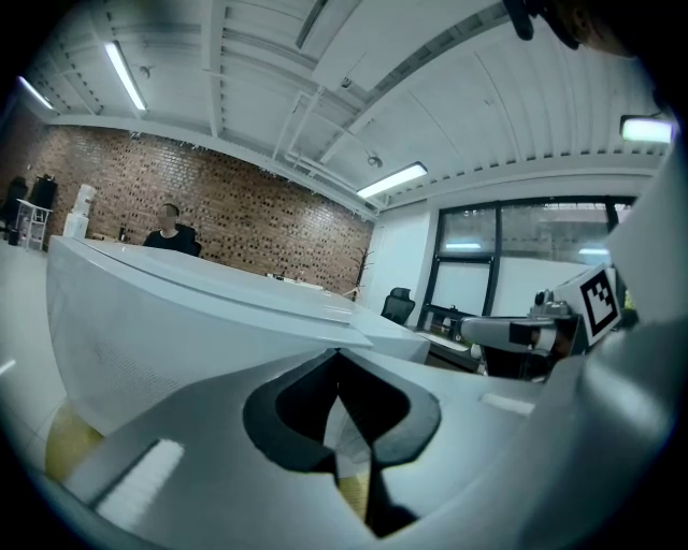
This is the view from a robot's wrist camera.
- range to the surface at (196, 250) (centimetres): 133.9
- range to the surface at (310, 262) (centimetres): 284.1
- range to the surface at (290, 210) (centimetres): 257.4
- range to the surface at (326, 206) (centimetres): 289.9
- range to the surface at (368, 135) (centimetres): 171.5
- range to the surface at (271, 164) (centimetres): 226.8
